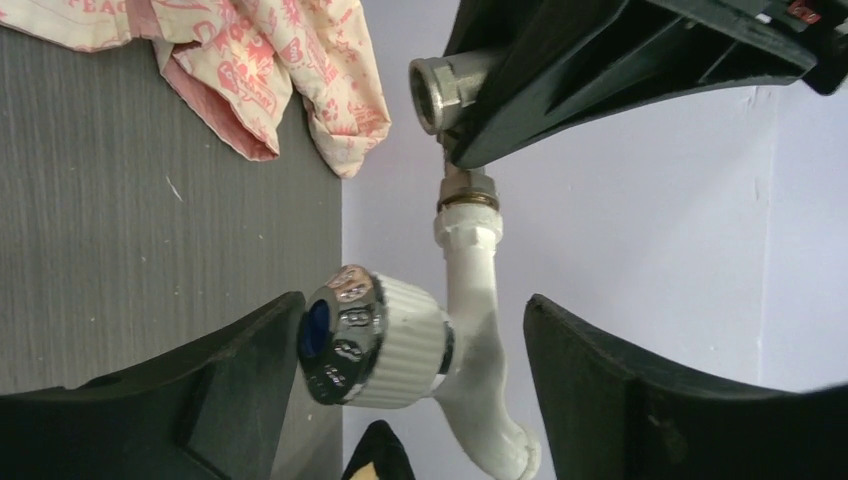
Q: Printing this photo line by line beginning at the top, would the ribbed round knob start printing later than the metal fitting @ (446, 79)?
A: Yes
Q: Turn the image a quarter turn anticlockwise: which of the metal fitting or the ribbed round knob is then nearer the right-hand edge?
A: The ribbed round knob
